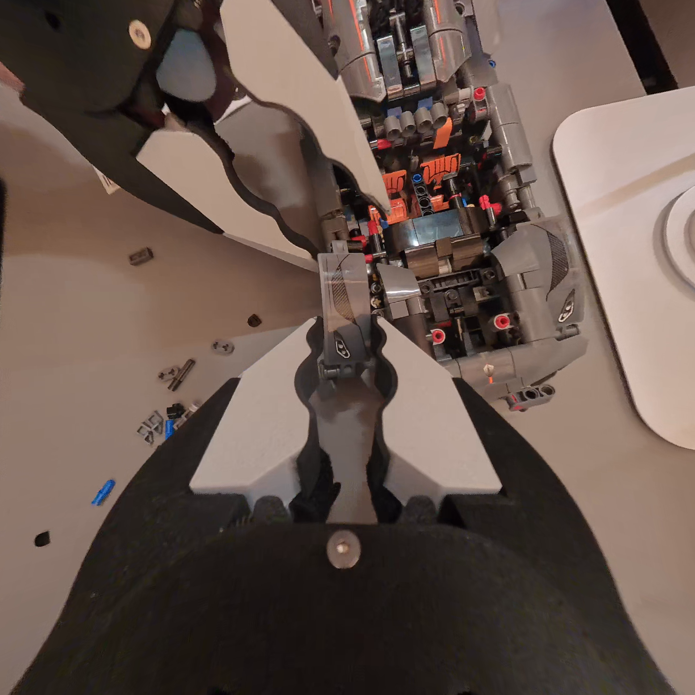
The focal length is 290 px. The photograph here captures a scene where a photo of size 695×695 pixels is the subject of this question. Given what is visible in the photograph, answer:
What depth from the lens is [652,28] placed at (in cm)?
21.1

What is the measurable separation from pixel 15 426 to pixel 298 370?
252 mm

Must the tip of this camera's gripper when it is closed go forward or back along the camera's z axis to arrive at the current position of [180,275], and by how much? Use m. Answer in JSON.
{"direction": "forward", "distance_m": 0.064}

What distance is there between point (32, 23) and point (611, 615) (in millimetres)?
198

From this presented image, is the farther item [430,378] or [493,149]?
[493,149]

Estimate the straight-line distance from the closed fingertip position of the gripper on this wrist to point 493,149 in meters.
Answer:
0.119

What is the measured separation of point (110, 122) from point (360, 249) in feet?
0.365

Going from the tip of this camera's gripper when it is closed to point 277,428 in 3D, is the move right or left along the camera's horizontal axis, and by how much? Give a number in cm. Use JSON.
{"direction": "left", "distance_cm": 1.9}

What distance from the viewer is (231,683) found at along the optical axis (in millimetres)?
37

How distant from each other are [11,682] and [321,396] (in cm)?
25.7

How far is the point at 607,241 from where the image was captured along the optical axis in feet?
0.606

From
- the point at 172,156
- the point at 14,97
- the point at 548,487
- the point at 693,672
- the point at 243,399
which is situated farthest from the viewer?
the point at 14,97

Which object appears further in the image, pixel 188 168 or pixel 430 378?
pixel 188 168

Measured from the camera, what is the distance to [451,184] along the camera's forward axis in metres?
0.162

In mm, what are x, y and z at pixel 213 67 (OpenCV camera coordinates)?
(-56, -118, 123)

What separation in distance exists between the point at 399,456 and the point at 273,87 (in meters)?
0.138

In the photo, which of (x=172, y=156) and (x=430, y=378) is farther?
(x=172, y=156)

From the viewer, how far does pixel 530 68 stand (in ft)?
0.705

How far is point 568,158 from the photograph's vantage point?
197 millimetres

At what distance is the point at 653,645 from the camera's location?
0.149m

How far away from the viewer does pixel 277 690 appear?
1.43 inches

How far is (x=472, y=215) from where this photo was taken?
0.157m

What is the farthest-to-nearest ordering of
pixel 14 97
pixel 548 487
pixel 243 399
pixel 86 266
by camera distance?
pixel 14 97 > pixel 86 266 > pixel 243 399 > pixel 548 487

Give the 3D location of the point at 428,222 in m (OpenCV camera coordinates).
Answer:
(0.043, -0.066, 0.155)

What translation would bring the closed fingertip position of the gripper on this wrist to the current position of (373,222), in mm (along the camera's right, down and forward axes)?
(14, -56, 13)

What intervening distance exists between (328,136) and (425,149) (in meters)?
0.071

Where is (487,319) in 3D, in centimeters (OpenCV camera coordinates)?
(7.4, -1.5, 15.4)
